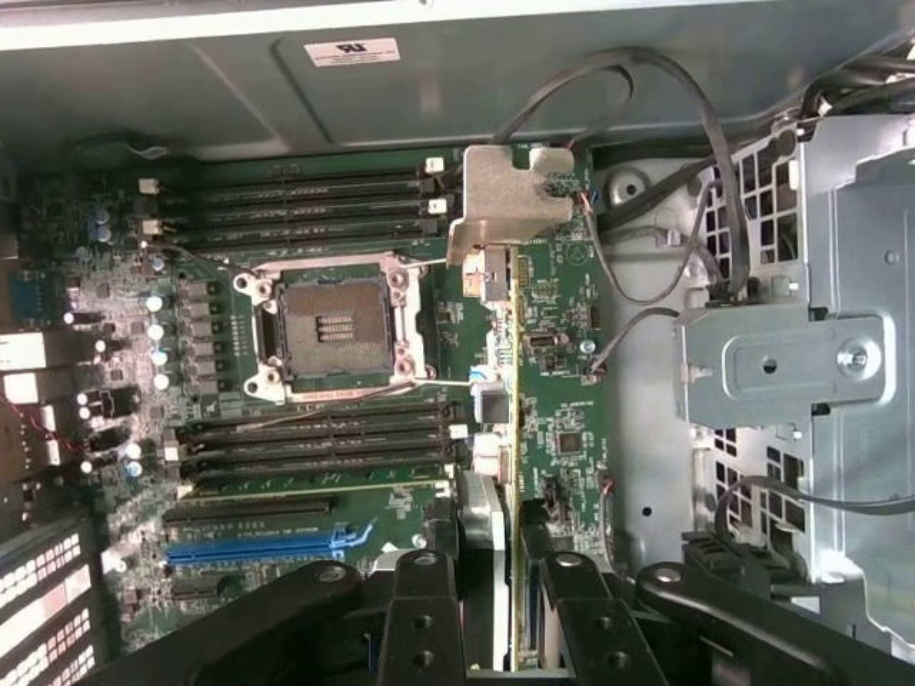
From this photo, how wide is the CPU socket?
86 mm
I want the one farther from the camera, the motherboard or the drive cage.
the motherboard
